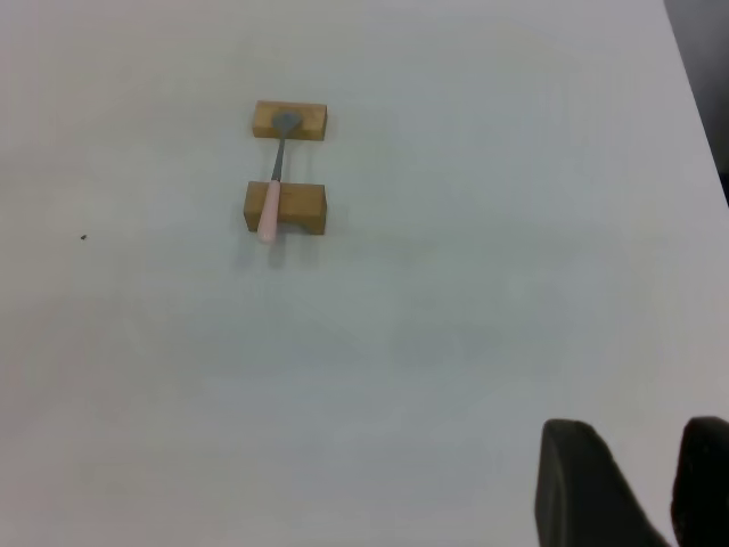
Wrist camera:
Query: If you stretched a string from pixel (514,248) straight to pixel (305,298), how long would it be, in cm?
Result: 17.2 cm
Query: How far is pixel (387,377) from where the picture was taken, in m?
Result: 0.501 m
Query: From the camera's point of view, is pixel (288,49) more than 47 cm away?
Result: yes
